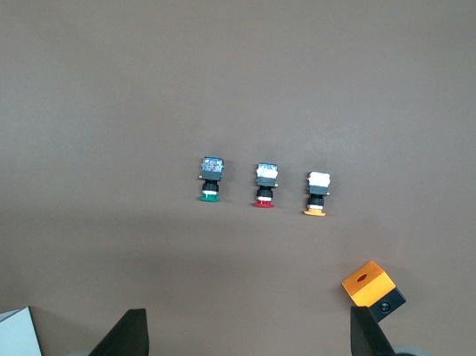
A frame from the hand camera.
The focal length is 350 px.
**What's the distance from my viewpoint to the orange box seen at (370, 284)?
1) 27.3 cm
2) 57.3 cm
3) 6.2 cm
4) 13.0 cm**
2)

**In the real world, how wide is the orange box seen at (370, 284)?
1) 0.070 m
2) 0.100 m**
1)

